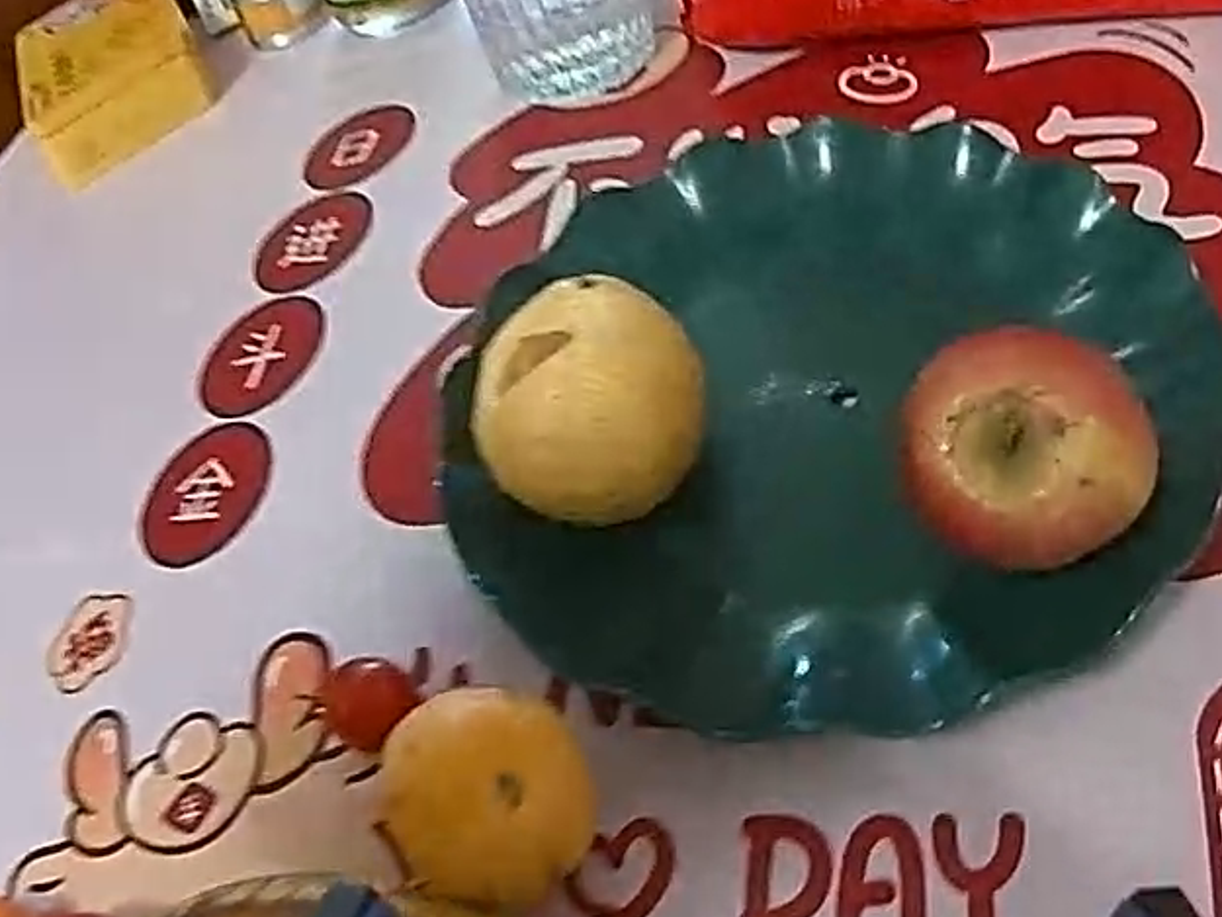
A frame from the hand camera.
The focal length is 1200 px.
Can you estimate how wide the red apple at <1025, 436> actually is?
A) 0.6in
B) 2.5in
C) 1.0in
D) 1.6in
B)

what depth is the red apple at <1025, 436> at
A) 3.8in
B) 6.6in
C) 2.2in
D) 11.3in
D)

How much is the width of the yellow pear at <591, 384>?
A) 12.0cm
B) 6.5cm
B)

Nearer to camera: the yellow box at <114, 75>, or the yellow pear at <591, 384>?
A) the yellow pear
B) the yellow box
A)

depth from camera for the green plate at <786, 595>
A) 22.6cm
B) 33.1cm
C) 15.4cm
B)

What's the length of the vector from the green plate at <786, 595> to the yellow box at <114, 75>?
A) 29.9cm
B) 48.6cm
B)

